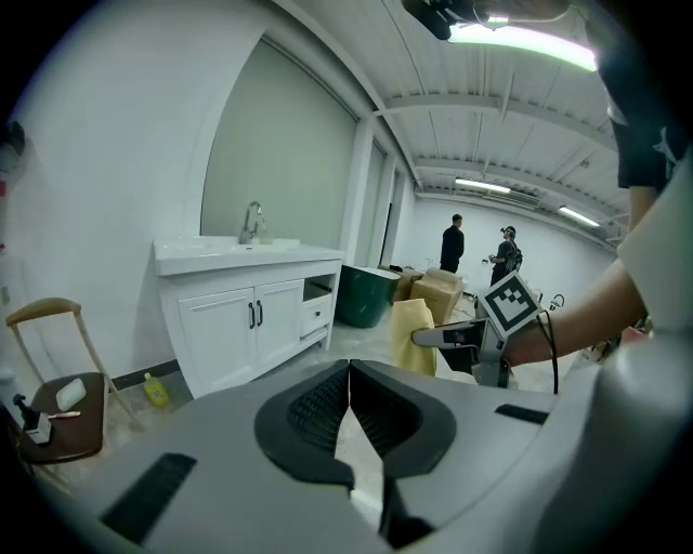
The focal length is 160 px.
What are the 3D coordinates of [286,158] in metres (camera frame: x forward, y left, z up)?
(1.151, 0.509, 1.009)

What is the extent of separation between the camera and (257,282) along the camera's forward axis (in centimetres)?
63.3

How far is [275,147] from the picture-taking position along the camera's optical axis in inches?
40.75

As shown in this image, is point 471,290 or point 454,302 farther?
point 471,290

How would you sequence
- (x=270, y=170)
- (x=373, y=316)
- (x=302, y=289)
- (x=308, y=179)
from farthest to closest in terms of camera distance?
(x=373, y=316)
(x=308, y=179)
(x=270, y=170)
(x=302, y=289)

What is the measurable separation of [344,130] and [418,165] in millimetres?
2195

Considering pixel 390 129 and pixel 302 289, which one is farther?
pixel 390 129

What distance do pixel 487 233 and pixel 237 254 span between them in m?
5.268

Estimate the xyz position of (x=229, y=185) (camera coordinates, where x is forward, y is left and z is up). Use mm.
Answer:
(861, 781, 616)

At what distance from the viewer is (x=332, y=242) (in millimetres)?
2004

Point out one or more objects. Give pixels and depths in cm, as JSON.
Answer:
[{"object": "cabinet", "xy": [253, 325], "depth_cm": 65.7}, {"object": "green tub", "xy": [368, 295], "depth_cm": 153.5}]

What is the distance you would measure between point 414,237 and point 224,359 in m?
4.917

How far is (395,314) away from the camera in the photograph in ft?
0.901

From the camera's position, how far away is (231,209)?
36.52 inches

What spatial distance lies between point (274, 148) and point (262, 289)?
1152 mm

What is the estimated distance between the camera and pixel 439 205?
4066 mm

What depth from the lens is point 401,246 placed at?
3.980 metres

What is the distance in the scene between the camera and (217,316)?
0.509m
